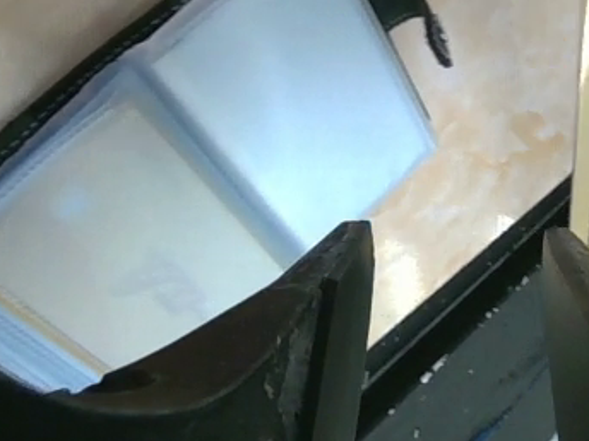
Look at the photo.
Estimate depth: the spot at pixel 286,417.
=> 8.0 cm
Between the spot at pixel 548,117 and the spot at pixel 242,368, which is further from where the shot was taken?
=> the spot at pixel 548,117
depth from camera for the spot at pixel 204,17
=> 19.4 cm
Determine the distance from the spot at pixel 458,55 to the spot at pixel 242,368.
=> 22.7 cm
Find the distance between the spot at pixel 458,55 and the camera.
=> 28.1 cm
